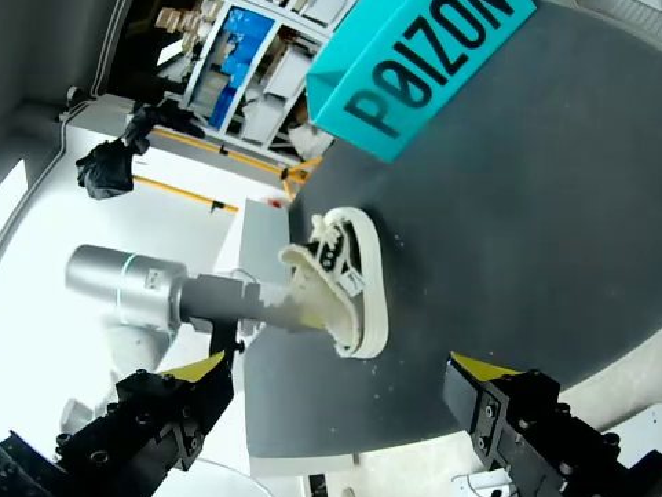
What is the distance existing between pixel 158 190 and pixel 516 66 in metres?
2.362

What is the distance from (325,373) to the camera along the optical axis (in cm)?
47.4

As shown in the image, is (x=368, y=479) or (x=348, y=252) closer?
(x=348, y=252)

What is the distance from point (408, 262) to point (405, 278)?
0.023 m

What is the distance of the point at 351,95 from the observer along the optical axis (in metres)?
0.378

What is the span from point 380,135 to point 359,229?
0.507ft

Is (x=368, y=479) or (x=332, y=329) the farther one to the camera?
(x=368, y=479)

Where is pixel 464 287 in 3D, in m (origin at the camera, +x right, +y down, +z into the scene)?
(0.146, 0.042, 0.293)

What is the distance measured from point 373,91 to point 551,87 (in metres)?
0.247

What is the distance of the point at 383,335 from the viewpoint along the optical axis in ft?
1.216

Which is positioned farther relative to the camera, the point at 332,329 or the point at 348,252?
the point at 348,252

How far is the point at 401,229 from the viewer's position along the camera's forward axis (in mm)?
413

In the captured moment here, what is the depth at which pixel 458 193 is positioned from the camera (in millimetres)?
334

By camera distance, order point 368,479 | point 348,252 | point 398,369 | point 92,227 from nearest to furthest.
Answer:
point 398,369 < point 348,252 < point 368,479 < point 92,227

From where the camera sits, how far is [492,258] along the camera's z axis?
0.891 ft

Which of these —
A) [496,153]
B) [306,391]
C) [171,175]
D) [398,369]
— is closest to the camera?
[496,153]

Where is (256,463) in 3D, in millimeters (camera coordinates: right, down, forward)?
(-345, 963, 1018)

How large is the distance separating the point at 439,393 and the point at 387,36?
17.51 inches

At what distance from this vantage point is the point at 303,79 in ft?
6.628

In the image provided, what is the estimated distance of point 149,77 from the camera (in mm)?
2410

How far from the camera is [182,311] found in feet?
1.080

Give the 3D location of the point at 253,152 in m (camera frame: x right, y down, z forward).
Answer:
(-0.720, -0.899, 2.545)

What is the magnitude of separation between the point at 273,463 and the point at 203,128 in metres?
2.486
